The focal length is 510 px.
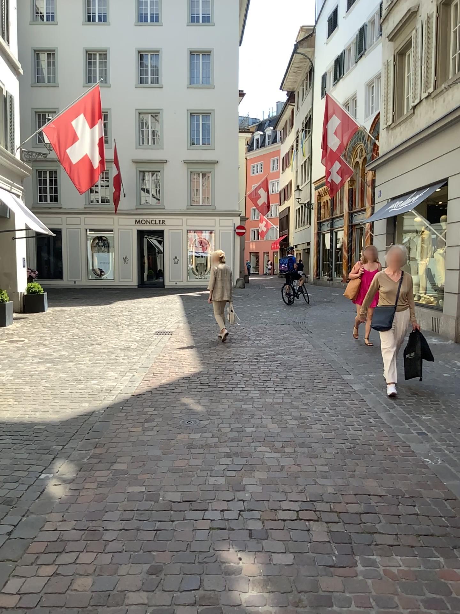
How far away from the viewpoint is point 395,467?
3.73m

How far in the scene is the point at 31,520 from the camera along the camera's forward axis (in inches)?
117

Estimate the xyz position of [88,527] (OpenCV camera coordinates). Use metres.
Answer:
(-0.80, 1.25, 2.88)

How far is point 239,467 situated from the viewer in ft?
11.9

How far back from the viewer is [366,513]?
10.0 ft

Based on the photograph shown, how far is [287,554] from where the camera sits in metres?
2.61

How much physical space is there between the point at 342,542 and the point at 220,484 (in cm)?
93

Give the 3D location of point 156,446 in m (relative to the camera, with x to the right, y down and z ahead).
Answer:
(-0.60, 1.12, 4.05)

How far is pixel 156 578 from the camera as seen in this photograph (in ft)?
7.97

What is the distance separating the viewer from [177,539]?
2.74m

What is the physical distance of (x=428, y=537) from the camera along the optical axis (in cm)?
281

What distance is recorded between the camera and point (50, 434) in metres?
4.37

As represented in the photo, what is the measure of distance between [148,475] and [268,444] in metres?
1.03

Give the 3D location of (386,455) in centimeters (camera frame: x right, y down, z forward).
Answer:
(119, 116, 393)
